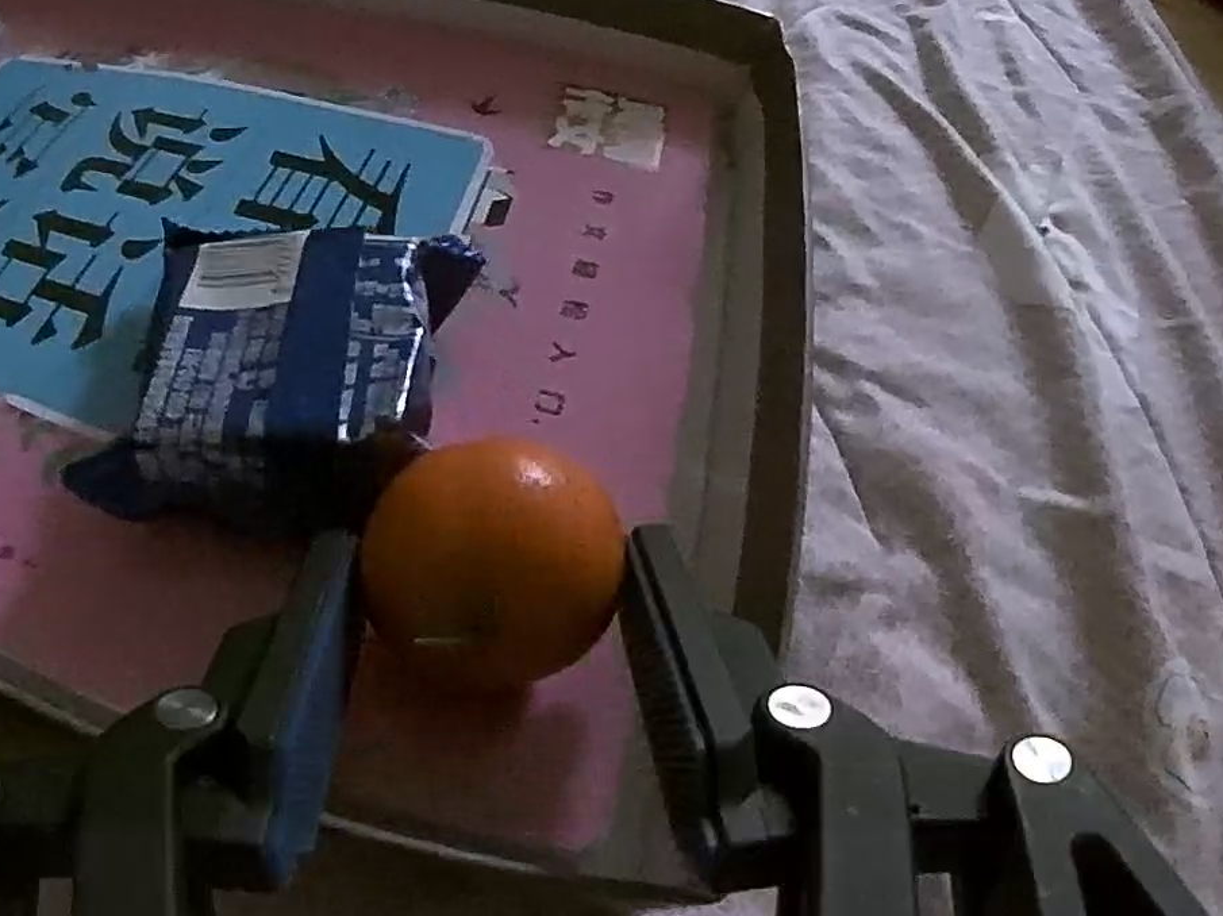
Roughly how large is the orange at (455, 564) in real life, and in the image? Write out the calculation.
Physical span: about 3.5 cm
Opposite edges: (361, 564), (623, 564)
Span in pixels = 623 - 361 = 262 px
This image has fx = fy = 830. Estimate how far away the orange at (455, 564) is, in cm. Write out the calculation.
Depth = focal length * physical span / span in pixels = 830 * 3.5 / 262 = 11.1 cm
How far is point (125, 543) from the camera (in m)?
0.135
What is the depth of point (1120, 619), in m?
0.137
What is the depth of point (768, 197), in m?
0.191
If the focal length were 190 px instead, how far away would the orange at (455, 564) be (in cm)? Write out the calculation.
Depth = focal length * physical span / span in pixels = 190 * 3.5 / 262 = 2.5 cm
